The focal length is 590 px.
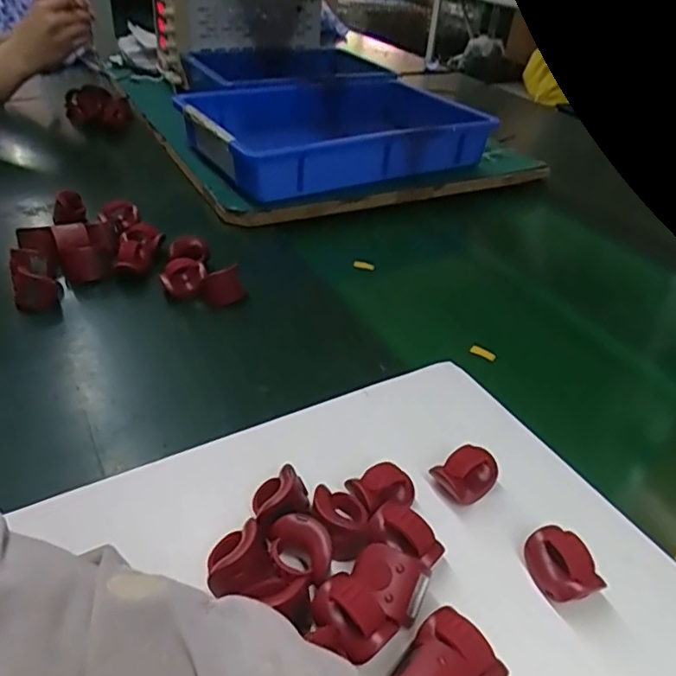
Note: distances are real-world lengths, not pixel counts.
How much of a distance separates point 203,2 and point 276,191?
0.45 meters

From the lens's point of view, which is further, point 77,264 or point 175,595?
point 77,264

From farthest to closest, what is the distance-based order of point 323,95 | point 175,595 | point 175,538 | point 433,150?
1. point 323,95
2. point 433,150
3. point 175,538
4. point 175,595

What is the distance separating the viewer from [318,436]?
442mm

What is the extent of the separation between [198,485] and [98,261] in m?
0.27

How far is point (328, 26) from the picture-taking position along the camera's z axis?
1.59 meters

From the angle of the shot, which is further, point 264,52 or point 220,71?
point 264,52

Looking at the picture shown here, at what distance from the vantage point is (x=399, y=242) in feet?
2.41

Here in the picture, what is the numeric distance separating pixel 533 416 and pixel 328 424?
1100mm

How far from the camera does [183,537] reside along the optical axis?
1.377 ft

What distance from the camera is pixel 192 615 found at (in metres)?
0.23

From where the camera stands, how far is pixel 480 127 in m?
0.75

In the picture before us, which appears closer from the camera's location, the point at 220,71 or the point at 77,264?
the point at 77,264

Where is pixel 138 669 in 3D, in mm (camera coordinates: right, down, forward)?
(-72, 120, 213)

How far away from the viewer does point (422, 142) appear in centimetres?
72.4

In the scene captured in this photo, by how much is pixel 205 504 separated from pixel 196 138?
483 mm

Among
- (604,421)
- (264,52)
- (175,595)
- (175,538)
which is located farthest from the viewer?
(604,421)

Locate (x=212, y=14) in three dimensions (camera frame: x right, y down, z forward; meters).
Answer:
(-0.195, -0.501, 0.914)

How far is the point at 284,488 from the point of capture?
13.33 inches

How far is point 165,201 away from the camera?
710 mm

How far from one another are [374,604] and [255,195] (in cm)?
47.4

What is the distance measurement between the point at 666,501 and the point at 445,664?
138.6 centimetres

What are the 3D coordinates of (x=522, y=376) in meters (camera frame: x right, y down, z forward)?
(0.426, 0.089, 1.363)
